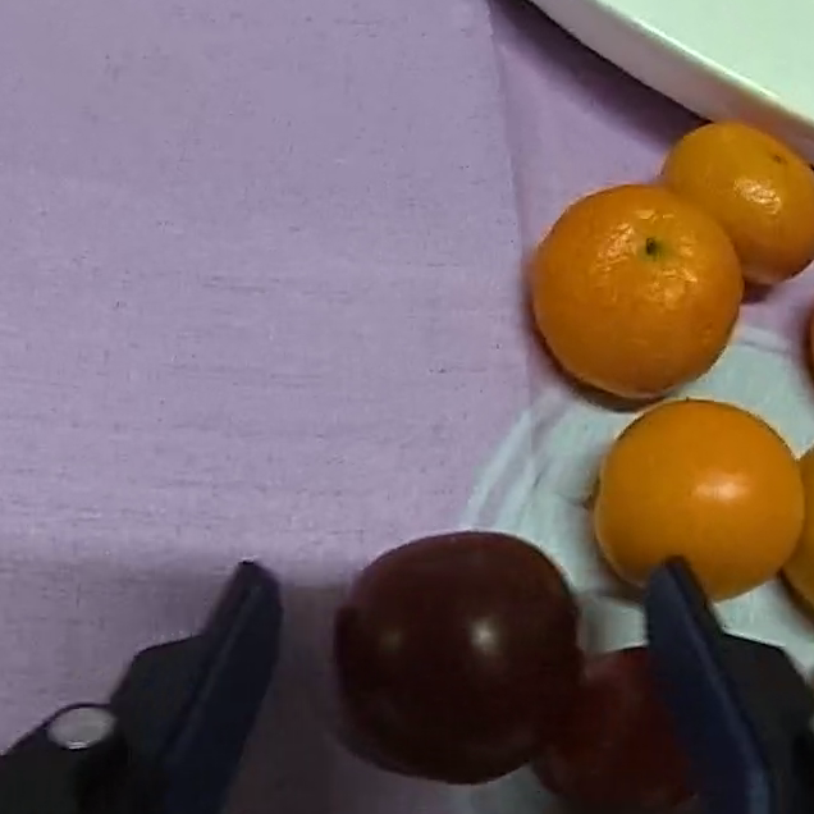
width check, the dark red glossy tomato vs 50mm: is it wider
no

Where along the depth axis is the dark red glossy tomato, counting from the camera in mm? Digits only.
99

